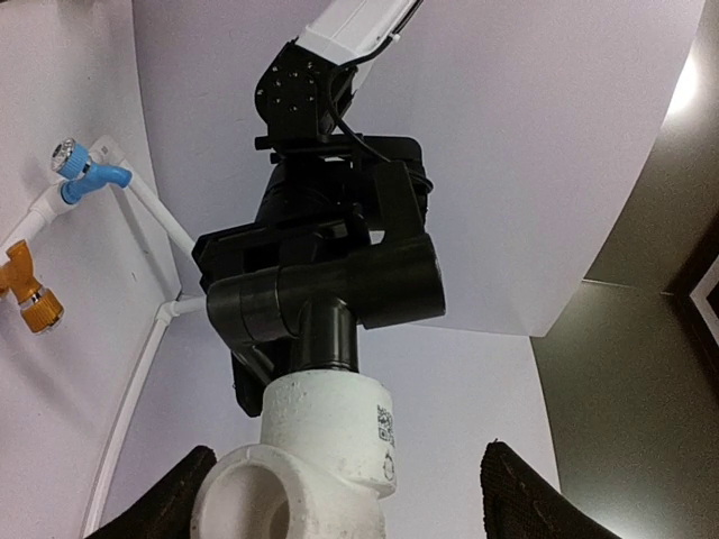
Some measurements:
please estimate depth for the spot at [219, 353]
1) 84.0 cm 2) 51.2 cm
1) 84.0 cm
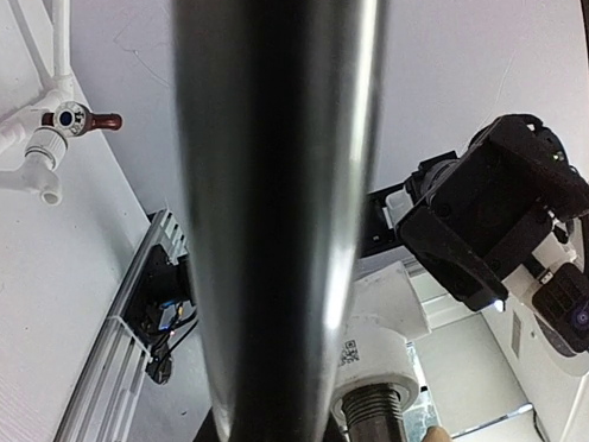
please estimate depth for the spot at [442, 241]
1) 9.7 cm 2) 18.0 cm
2) 18.0 cm
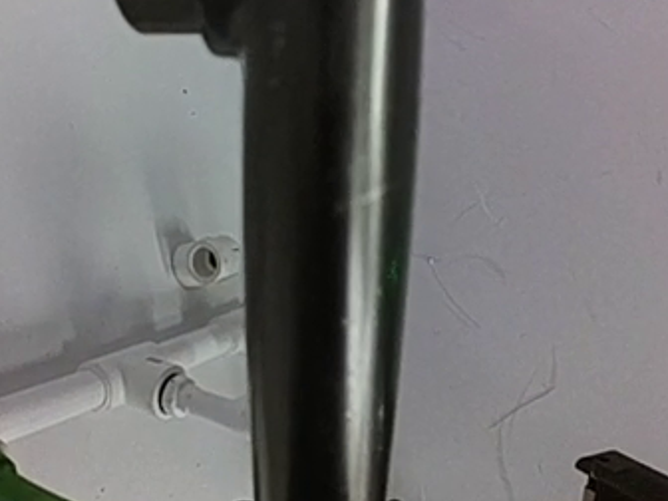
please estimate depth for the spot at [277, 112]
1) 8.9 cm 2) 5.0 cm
2) 5.0 cm
